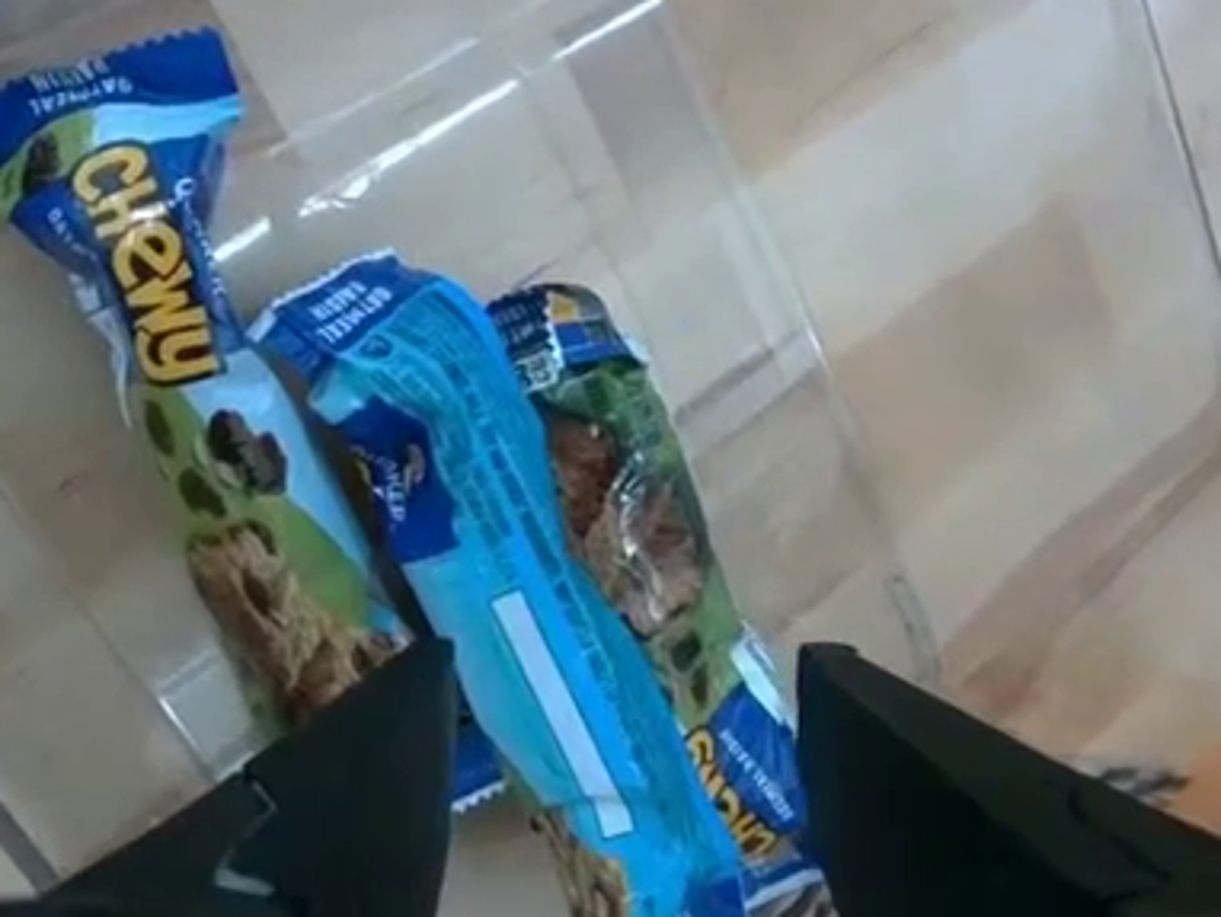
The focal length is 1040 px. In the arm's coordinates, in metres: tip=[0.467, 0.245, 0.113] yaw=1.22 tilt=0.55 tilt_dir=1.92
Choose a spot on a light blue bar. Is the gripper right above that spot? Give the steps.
Light blue bar: pixel (522, 672)
Where the gripper would land: (439, 626)
Offset right in the image ≈ 0.013 m
Offset up in the image ≈ -0.007 m
Image right, in the arm's axes = (cos(yaw), sin(yaw)) = (cos(1.22), sin(1.22)) = (0.344, 0.939)
Image up, in the arm's axes = (-sin(yaw), cos(yaw)) = (-0.939, 0.344)
Move = offset right · image right + offset up · image up = 0.013 · (0.344, 0.939) + (-0.007) · (-0.939, 0.344) = (0.011, 0.010) m
Goal = tip + move = (0.467, 0.245) + (0.011, 0.010) = (0.478, 0.255) m
Distance to move = √(0.011² + 0.010²) = 0.015 m
Lined up (within 0.02 m)? 0.015 < 0.02, so yes
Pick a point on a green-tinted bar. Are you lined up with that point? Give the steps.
Green-tinted bar: pixel (628, 528)
Where the gripper would land: (439, 626)
Offset right in the image ≈ 0.036 m
Offset up in the image ≈ 0.015 m
Image right, in the arm's axes = (cos(yaw), sin(yaw)) = (cos(1.22), sin(1.22)) = (0.344, 0.939)
Image up, in the arm's axes = (-sin(yaw), cos(yaw)) = (-0.939, 0.344)
Move = offset right · image right + offset up · image up = 0.036 · (0.344, 0.939) + 0.015 · (-0.939, 0.344) = (-0.002, 0.039) m
Goal = tip + move = (0.467, 0.245) + (-0.002, 0.039) = (0.465, 0.284) m
Distance to move = √((-0.002)² + 0.039²) = 0.039 m
Lined up (within 0.02 m)? 0.039 ≥ 0.02, so no
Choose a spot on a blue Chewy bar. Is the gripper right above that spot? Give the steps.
Blue Chewy bar: pixel (167, 400)
Where the gripper would land: (439, 626)
Offset right in the image ≈ -0.040 m
Offset up in the image ≈ 0.034 m
Image right, in the arm's axes = (cos(yaw), sin(yaw)) = (cos(1.22), sin(1.22)) = (0.344, 0.939)
Image up, in the arm's axes = (-sin(yaw), cos(yaw)) = (-0.939, 0.344)
Move = offset right · image right + offset up · image up = -0.040 · (0.344, 0.939) + 0.034 · (-0.939, 0.344) = (-0.046, -0.026) m
Goal = tip + move = (0.467, 0.245) + (-0.046, -0.026) = (0.421, 0.219) m
Distance to move = √((-0.046)² + (-0.026)²) = 0.053 m
Lined up (within 0.02 m)? 0.053 ≥ 0.02, so no
